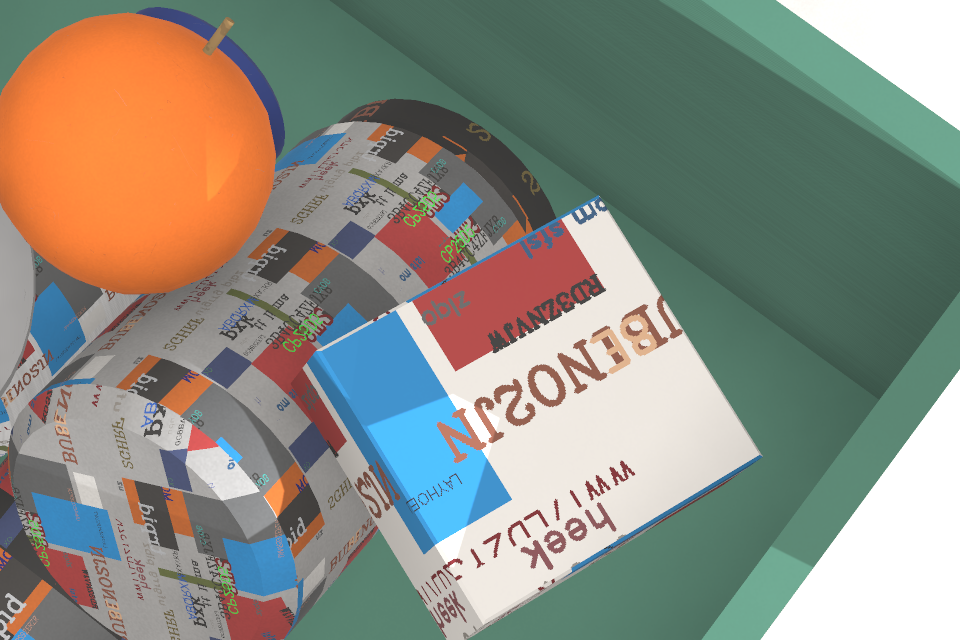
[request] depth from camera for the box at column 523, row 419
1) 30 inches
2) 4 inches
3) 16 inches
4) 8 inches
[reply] 1) 30 inches
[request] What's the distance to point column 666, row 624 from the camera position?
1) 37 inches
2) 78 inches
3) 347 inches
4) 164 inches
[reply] 1) 37 inches
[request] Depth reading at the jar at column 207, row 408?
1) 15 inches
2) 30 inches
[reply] 2) 30 inches
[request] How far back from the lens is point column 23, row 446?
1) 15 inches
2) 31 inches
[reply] 2) 31 inches
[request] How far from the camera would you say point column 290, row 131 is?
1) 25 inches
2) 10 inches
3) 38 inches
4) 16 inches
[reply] 3) 38 inches
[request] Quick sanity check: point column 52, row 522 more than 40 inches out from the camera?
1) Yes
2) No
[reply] 2) No
